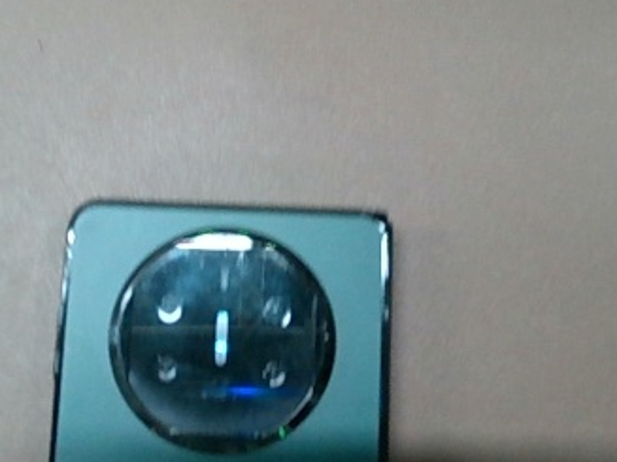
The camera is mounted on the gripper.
Q: Could you estimate how far pixel x=165, y=334 is from the camera? Reply in plain English.
A: From where the picture was taken, pixel x=165, y=334 is about 0.152 m away.
Q: Which one is deeper in the image, the dark green phone @ x=214, y=453 or pixel x=66, y=80? Reply in plain English.
A: Depth comparison of pixel x=66, y=80 and the dark green phone @ x=214, y=453: the farther is pixel x=66, y=80.
Q: Compute the depth of pixel x=163, y=136 in camera coordinates. Reply in plain English.
A: In this image, the depth of pixel x=163, y=136 is roughly 0.173 m.
Q: Say the depth of pixel x=425, y=430. Reply in plain English.
A: As far as I can tell, pixel x=425, y=430 is 0.166 m from the camera.
Q: please estimate depth for pixel x=153, y=14
Reply in plain English.
A: In camera coordinates, pixel x=153, y=14 has a depth of 0.177 m.
Q: How far is pixel x=442, y=212 from me, looking through this camera? Reply in plain English.
A: Pixel x=442, y=212 appears at a camera distance of 0.174 m.
Q: Tell me how far into the scene pixel x=414, y=404 sits, measured from the camera. Reply in plain English.
A: The camera depth at pixel x=414, y=404 is 0.166 m.
